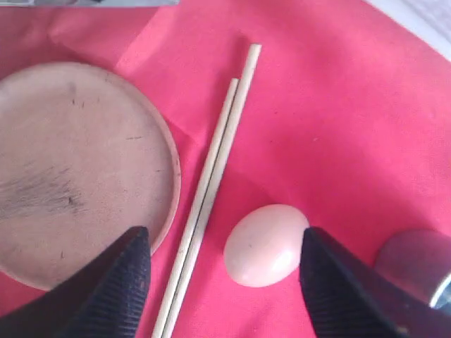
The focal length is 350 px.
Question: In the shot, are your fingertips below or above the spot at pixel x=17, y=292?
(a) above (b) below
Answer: a

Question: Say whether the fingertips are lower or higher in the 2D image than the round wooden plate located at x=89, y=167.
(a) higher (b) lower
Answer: b

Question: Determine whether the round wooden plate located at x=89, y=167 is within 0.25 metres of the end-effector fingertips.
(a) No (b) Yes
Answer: b

